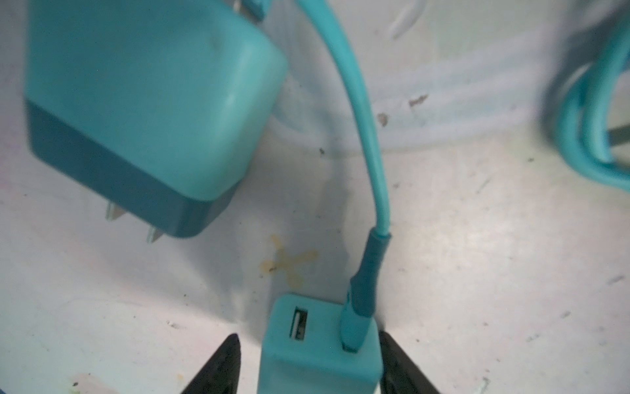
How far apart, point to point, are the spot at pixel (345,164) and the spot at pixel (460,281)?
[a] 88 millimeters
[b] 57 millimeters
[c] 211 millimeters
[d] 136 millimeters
b
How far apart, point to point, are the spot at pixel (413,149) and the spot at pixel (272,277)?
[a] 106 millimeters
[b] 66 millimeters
b
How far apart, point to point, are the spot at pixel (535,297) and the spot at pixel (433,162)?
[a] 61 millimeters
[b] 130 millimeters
a
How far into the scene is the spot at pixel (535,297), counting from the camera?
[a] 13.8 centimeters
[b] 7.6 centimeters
b
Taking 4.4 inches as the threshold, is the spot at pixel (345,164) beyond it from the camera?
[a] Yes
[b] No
b
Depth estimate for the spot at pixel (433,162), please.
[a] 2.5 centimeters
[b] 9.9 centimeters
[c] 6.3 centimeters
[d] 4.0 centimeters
c
